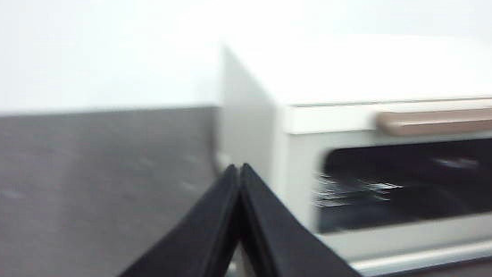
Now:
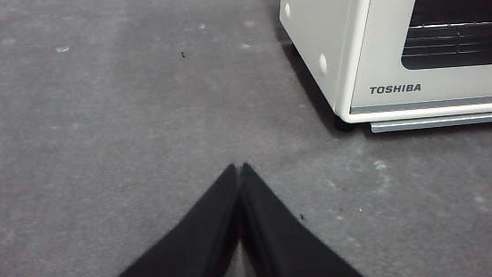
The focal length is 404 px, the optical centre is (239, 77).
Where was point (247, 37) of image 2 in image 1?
[188, 174]
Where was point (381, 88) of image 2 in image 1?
hidden
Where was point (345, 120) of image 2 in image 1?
hidden
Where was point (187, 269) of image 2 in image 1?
on the gripper
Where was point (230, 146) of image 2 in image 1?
out of view
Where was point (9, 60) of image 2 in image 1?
out of view
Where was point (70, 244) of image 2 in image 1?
out of view
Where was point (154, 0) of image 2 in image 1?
[101, 131]
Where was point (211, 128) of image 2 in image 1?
out of view
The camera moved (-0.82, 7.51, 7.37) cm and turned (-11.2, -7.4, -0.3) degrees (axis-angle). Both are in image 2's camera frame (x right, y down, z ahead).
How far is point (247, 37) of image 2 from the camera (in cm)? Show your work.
Match in image 1: (188, 174)
Lens distortion: small
Corrected for the turn = (188, 174) rotated by (11.2, 7.4, 0.3) degrees = (241, 93)
Disparity in y = 93 - 37 = 56 px
Pixels from centre = 93 - 77 = 16 px
Depth = (focal length * move down - pixels from centre * move ahead) / disparity = (404 * 7.51 - 16 * 7.37) / 56 = (3034.04 - 117.92) / 56 = 2916.12 / 56 = 52.1 cm
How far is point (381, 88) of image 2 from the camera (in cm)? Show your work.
Match in image 1: hidden, so can't triangulate
Estimated depth ≈ 31.3 cm
